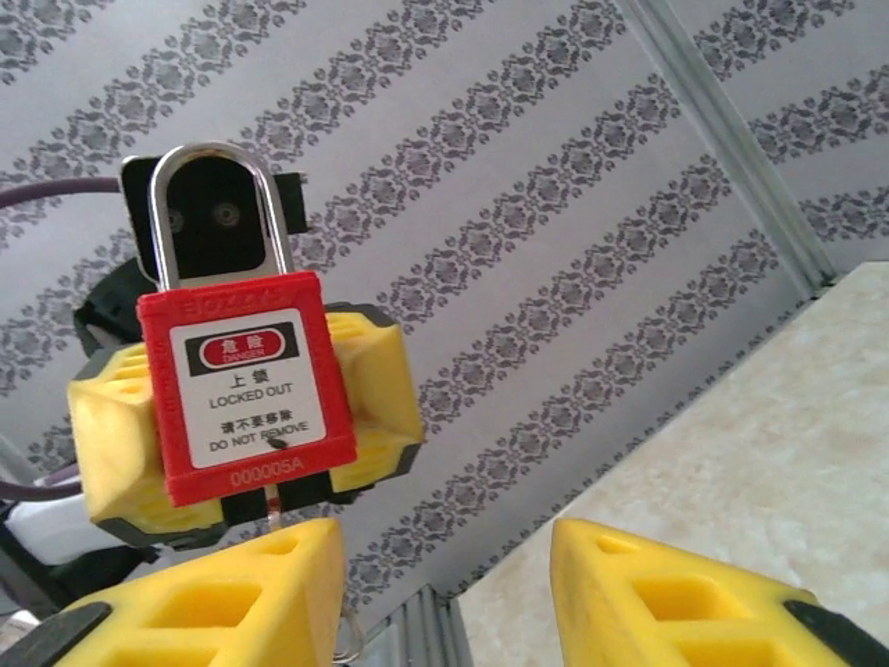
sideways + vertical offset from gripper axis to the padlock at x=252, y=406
left by 4 cm and up by 1 cm

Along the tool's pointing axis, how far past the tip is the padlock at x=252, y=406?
approximately 3 cm

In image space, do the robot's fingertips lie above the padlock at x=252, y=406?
no

